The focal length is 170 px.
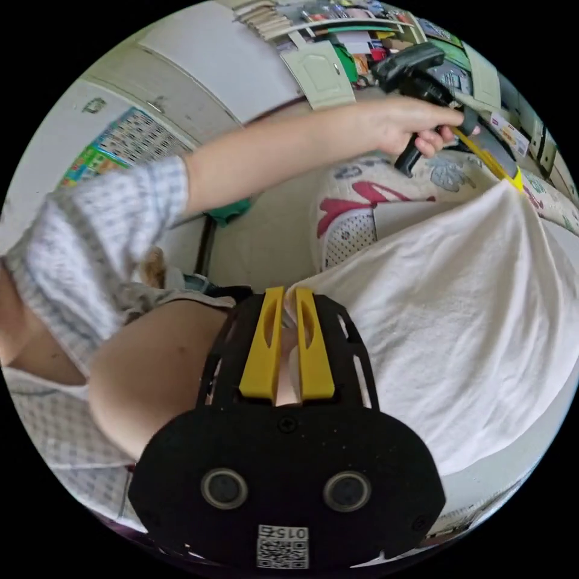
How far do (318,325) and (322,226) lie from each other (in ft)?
0.634

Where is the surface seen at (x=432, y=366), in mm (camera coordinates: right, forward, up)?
(139, 122, -72)

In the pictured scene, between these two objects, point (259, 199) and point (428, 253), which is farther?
point (259, 199)

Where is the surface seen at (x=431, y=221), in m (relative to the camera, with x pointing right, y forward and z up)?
(0.156, 0.138, 0.079)

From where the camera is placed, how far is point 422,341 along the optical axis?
130 mm

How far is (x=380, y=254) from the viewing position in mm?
154

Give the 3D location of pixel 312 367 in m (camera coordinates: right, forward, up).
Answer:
(0.009, 0.067, -0.032)

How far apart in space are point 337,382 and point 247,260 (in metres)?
1.035

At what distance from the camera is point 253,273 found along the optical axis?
38.73 inches

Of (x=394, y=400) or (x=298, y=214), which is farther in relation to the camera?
(x=298, y=214)

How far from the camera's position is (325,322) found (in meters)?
0.089

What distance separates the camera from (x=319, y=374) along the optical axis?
64 millimetres

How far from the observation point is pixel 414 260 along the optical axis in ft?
0.469

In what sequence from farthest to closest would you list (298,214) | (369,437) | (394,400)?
1. (298,214)
2. (394,400)
3. (369,437)

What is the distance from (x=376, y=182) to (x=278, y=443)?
0.934 ft

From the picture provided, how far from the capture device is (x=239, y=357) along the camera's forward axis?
0.232ft

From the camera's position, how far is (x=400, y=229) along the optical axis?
0.540 feet

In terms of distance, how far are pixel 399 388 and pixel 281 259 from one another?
0.824 metres

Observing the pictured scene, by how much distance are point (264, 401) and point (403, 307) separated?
149 mm

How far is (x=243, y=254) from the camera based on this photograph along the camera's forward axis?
1054 millimetres

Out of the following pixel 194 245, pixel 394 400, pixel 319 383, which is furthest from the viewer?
pixel 194 245

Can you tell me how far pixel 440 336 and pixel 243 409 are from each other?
0.588ft
